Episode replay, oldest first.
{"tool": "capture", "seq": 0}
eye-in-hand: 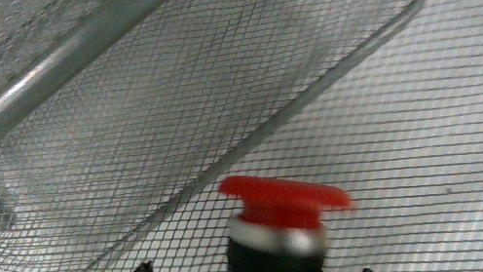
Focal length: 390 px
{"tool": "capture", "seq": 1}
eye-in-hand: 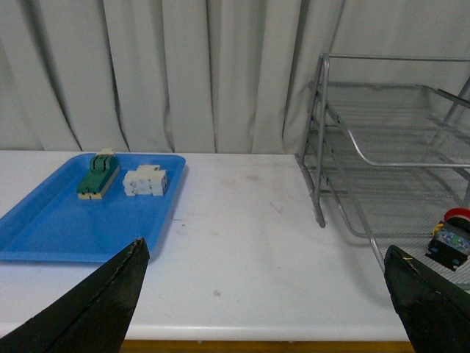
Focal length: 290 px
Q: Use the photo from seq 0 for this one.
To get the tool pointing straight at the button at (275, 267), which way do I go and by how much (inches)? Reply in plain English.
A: You'd go 0.3 inches to the right and 0.0 inches down.
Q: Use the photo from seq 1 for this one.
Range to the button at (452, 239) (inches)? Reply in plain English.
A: Its depth is about 13.0 inches.
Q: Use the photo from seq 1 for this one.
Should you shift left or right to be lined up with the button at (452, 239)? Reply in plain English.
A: Right, no doubt.
